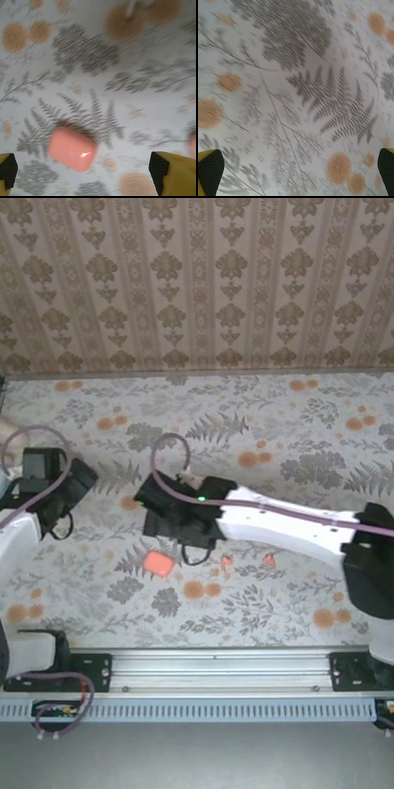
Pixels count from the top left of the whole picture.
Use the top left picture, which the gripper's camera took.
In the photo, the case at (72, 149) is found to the left of the gripper.
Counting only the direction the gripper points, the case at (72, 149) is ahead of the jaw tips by 7.8 centimetres.
